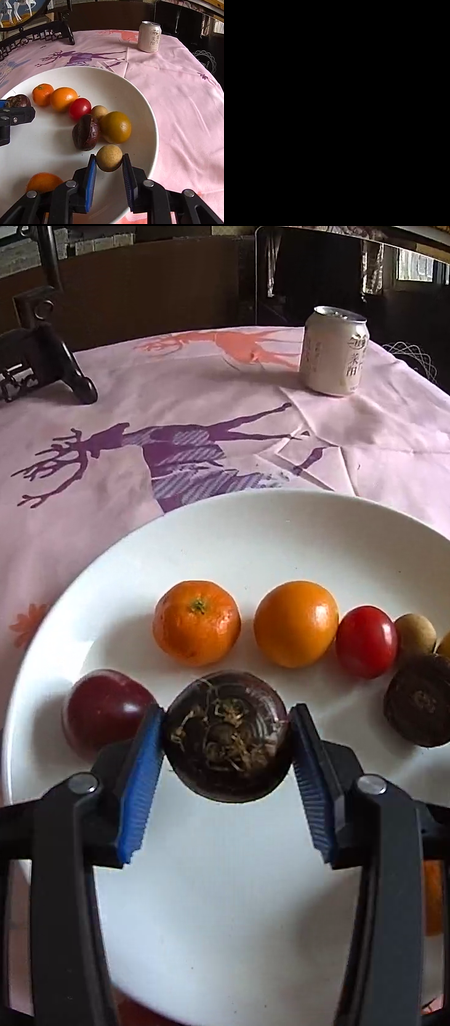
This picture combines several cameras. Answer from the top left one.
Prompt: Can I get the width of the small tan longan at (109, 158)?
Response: 2.3 cm.

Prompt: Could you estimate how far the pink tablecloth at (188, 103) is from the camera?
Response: 20.8 cm.

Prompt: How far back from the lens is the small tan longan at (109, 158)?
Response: 11.1 cm.

